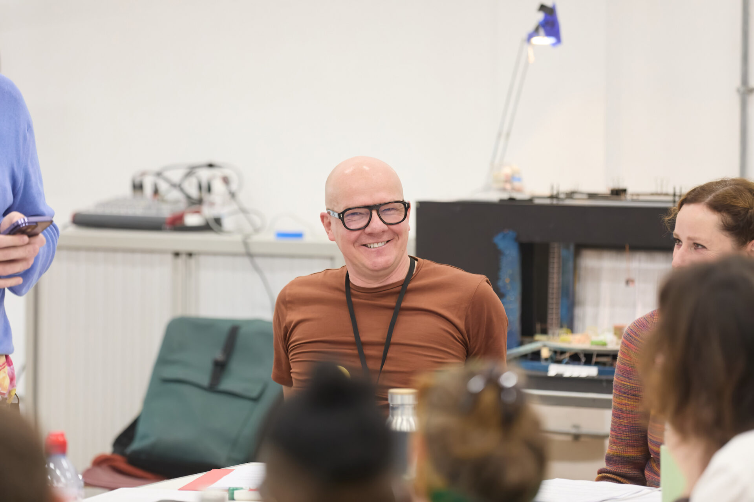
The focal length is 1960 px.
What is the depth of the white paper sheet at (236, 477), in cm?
356.1
